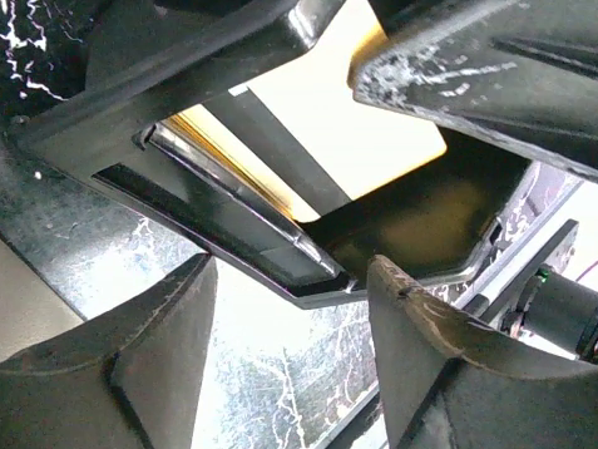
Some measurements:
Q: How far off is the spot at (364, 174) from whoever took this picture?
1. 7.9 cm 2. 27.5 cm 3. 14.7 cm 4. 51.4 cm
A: 3.
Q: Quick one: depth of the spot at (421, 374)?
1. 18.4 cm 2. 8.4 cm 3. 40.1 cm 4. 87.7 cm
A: 2.
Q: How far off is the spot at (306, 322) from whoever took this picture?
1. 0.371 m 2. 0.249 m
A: 2.
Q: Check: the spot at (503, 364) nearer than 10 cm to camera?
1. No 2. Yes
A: 2.
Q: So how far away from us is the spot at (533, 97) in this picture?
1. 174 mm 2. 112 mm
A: 2.
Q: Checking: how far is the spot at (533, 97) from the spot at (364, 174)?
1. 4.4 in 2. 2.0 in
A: 2.
